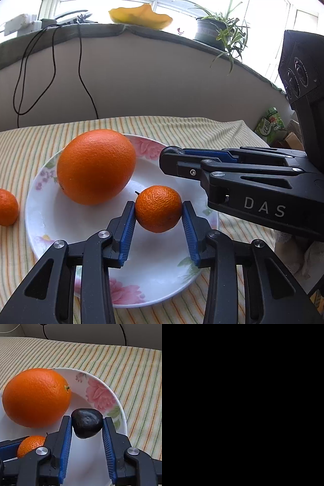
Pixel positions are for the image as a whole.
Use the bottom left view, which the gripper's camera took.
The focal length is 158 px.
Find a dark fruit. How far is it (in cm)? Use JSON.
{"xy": [86, 423], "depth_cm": 11.4}
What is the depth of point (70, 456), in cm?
15.0
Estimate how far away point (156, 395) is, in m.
0.185
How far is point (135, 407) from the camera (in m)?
0.181
